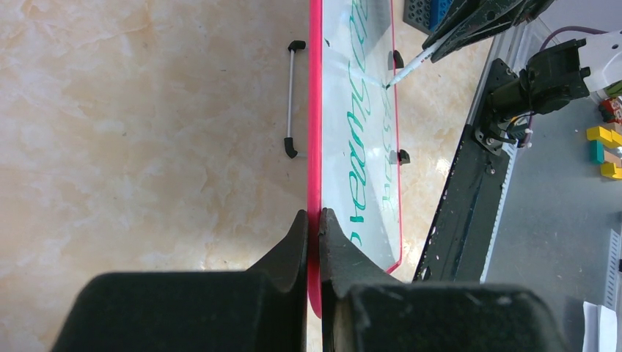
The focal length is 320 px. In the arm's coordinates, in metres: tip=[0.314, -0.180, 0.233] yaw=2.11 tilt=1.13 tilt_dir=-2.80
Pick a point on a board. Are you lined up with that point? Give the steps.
Board: pixel (353, 111)
Where the gripper would land, going straight down: (235, 234)
Offset right in the picture ≈ 0.040 m
Offset up in the picture ≈ 0.074 m
Picture right, in the arm's axes = (cos(yaw), sin(yaw)) = (cos(2.11), sin(2.11)) = (-0.513, 0.858)
Picture up, in the arm's axes = (-sin(yaw), cos(yaw)) = (-0.858, -0.513)
Move = offset right · picture right + offset up · picture up = 0.040 · (-0.513, 0.858) + 0.074 · (-0.858, -0.513) = (-0.084, -0.004) m
Target = tip + move = (0.314, -0.180) + (-0.084, -0.004) = (0.230, -0.184) m
Distance to move = √((-0.084)² + (-0.004)²) = 0.084 m
Lined up (within 0.02 m)? 0.084 ≥ 0.02, so no
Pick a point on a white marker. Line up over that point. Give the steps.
White marker: pixel (419, 59)
Where the gripper would land, going straight down: (235, 234)
Offset right in the picture ≈ 0.162 m
Offset up in the picture ≈ 0.185 m
Picture right, in the arm's axes = (cos(yaw), sin(yaw)) = (cos(2.11), sin(2.11)) = (-0.513, 0.858)
Picture up, in the arm's axes = (-sin(yaw), cos(yaw)) = (-0.858, -0.513)
Move = offset right · picture right + offset up · picture up = 0.162 · (-0.513, 0.858) + 0.185 · (-0.858, -0.513) = (-0.242, 0.044) m
Target = tip + move = (0.314, -0.180) + (-0.242, 0.044) = (0.072, -0.136) m
Distance to move = √((-0.242)² + 0.044²) = 0.246 m
Already lined up (within 0.02 m)? 0.246 ≥ 0.02, so no
